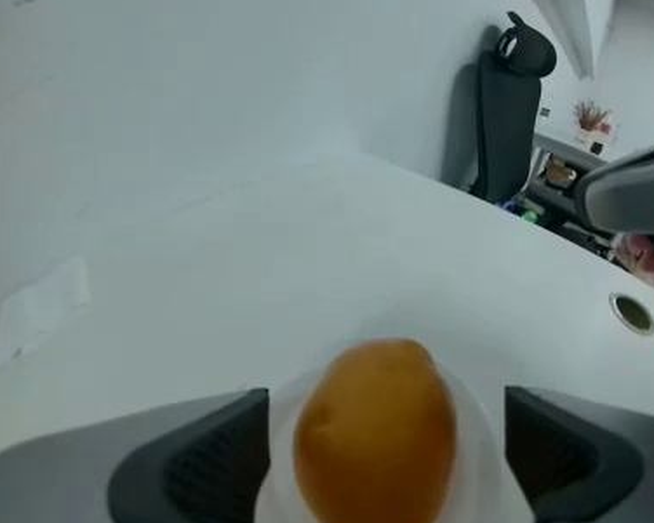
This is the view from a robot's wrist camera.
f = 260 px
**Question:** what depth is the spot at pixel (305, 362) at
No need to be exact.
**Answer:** approximately 18 cm

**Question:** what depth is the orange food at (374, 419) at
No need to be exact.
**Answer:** approximately 10 cm

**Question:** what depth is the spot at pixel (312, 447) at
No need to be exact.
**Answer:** approximately 9 cm

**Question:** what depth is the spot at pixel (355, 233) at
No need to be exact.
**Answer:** approximately 30 cm

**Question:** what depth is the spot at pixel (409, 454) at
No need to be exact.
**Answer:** approximately 9 cm

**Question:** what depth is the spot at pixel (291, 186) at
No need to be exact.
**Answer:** approximately 39 cm

